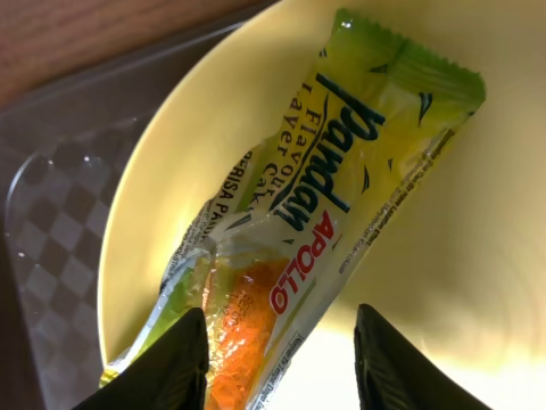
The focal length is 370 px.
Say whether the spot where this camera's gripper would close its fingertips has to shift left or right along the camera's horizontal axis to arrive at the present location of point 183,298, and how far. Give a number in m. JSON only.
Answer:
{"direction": "left", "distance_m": 0.026}

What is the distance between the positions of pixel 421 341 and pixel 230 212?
0.217ft

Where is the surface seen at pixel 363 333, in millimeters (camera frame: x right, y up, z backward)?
(21, -29, -84)

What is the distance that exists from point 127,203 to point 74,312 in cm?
6.8

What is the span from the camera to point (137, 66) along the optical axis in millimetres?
122

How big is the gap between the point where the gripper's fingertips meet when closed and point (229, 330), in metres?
0.020

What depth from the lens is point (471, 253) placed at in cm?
10.0

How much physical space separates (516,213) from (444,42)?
4.8 cm

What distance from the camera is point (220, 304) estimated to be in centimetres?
10.9

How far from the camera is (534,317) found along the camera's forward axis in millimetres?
98

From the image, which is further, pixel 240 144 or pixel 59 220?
pixel 59 220

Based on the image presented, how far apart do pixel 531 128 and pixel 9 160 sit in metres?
0.175

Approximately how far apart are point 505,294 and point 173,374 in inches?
3.44

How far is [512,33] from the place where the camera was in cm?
9.1

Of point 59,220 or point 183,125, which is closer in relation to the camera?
point 183,125

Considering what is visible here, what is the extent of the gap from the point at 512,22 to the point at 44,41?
6.10 inches

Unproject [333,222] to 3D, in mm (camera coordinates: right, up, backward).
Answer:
(16, -5, -100)

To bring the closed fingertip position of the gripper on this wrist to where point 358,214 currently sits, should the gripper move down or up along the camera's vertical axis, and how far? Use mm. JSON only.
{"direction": "up", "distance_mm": 32}

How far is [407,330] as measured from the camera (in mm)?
107

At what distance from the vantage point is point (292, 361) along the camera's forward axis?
11.7 centimetres

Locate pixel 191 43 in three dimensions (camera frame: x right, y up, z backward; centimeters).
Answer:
(-2.6, 5.1, -11.6)

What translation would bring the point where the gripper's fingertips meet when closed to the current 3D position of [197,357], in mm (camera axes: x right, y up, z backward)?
(-17, 0, 11)

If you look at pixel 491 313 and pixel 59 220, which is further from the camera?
pixel 59 220

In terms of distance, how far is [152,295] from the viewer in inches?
4.36

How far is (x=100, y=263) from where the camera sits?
106mm
